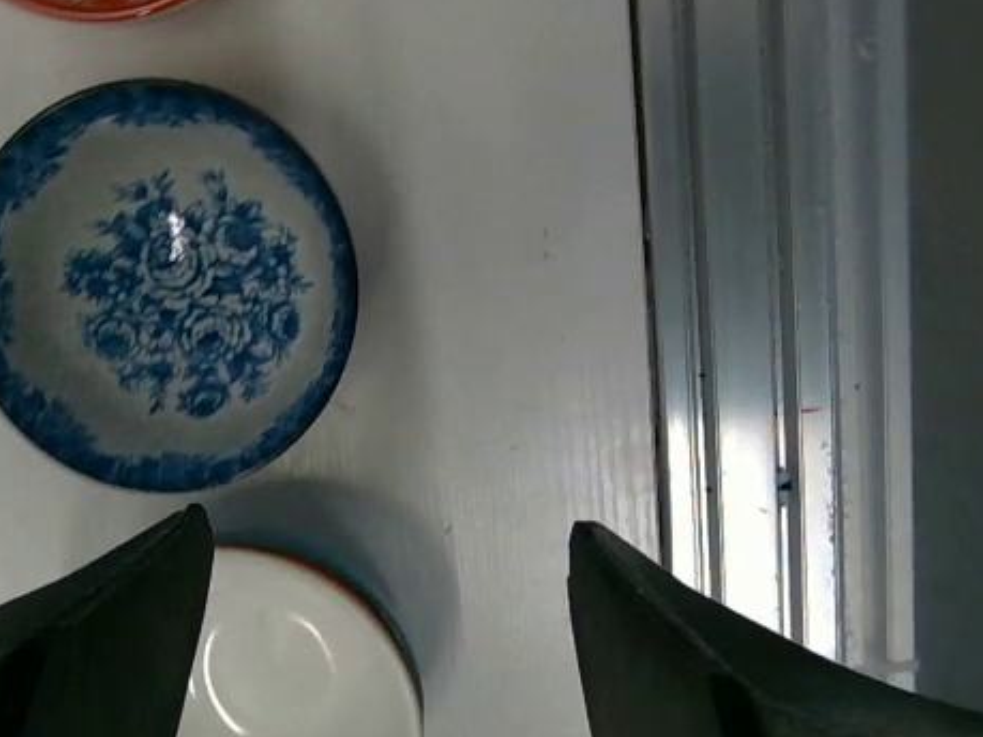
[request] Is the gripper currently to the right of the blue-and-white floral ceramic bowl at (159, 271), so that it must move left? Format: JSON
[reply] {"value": true}
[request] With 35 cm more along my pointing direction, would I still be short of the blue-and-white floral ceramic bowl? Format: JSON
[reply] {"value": false}
